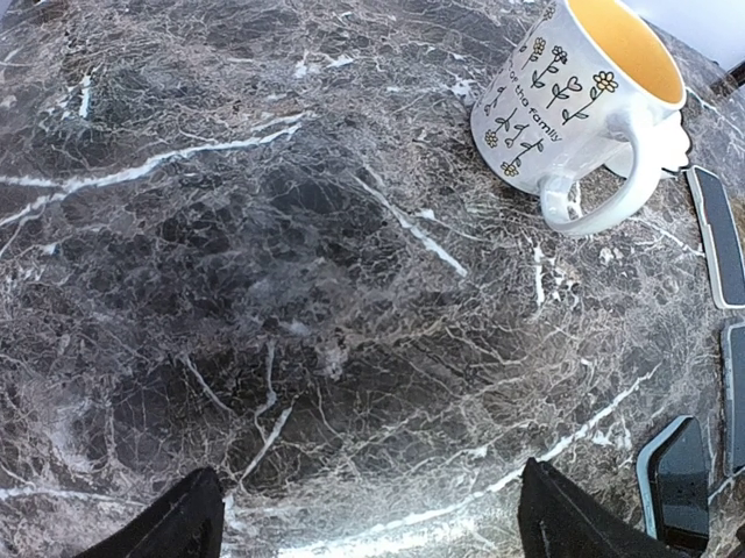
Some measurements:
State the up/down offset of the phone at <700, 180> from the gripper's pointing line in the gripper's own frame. Up: 59 mm
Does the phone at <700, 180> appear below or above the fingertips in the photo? Above
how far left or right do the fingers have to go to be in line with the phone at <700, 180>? Right: 343 mm
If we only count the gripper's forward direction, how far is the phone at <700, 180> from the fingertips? 255 mm
